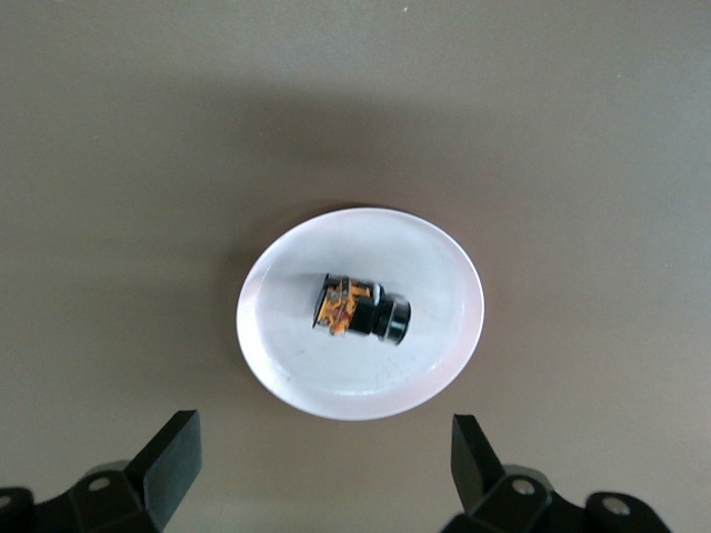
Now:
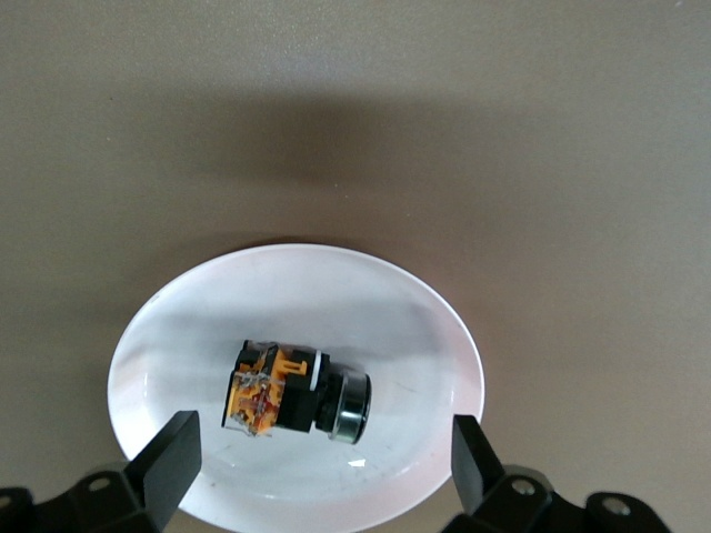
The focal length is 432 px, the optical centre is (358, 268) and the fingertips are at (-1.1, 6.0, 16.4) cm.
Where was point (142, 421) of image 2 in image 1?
[252, 327]
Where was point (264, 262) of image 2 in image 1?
[348, 220]
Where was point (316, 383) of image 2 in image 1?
[378, 301]
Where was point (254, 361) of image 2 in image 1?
[336, 285]
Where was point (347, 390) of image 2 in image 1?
[395, 310]
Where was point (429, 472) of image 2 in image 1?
[439, 376]
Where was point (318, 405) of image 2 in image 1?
[377, 316]
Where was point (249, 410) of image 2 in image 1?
[331, 317]
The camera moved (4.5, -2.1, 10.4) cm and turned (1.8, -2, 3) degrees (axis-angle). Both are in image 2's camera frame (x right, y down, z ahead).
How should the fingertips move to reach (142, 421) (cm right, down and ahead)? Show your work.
Match in image 1: (252, 327)
Lens distortion: small
With the camera's turn undone = (252, 327) rotated by (-1.8, 2, -3) degrees = (271, 345)
Disparity in x = 271 - 142 = 129 px
Pixels from centre = 271 - 358 = -87 px
Depth = (focal length · move right - pixels from centre · move ahead) / disparity = (432 · 4.5 - (-87) · 10.4) / 129 = (1944 - (-904.8)) / 129 = 2848.8 / 129 = 22.1 cm
Right of the camera = (x - centre x) · depth / focal length = (142 - 358) · 22.1 / 432 = -11.1 cm
Down from the camera = (y - centre y) · depth / focal length = (421 - 268) · 22.1 / 432 = 7.8 cm
From the fingertips = (right, down, depth) - fingertips = (-11.1, 7.8, 22.1) - (-1.1, 6.0, 16.4) = (-10.0, 1.8, 5.7) cm
Between the fingers? no
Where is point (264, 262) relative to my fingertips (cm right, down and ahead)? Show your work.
Match in image 1: (348, 220)
Lens distortion: small
With the camera's turn undone = (348, 220) rotated by (-1.8, 2, -3) degrees = (361, 234)
Disparity in x = 361 - 264 = 97 px
Pixels from centre = 361 - 358 = 3 px
Depth = (focal length · move right - pixels from centre · move ahead) / disparity = (432 · 4.5 - 3 · 10.4) / 97 = (1944 - 31.2) / 97 = 1912.8 / 97 = 19.7 cm
Right of the camera = (x - centre x) · depth / focal length = (264 - 358) · 19.7 / 432 = -4.3 cm
Down from the camera = (y - centre y) · depth / focal length = (262 - 268) · 19.7 / 432 = -0.3 cm
From the fingertips = (right, down, depth) - fingertips = (-4.3, -0.3, 19.7) - (-1.1, 6.0, 16.4) = (-3.2, -6.3, 3.3) cm
Between the fingers? no
